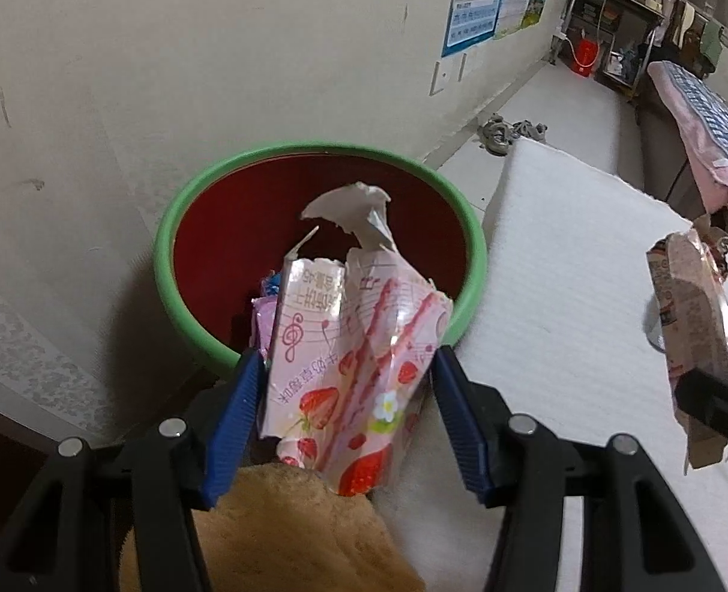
> Locate the metal shelf and estimate the distance from the camera (cm).
<606, 22>, 164 cm
> At which pixel can you see a pale floor, and how far away, in cm?
<562, 94>, 163 cm
> What distance separates the point at <480, 78> from the camera? A rough figure will do. Answer in a sentence.
It's roughly 101 cm from the lens.
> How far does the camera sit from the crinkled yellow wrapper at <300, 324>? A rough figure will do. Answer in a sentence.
The camera can't see the crinkled yellow wrapper from here.
> Find the distance between the point at <514, 128> and the camera. A rough figure will do. Tell me briefly.
Roughly 119 cm.
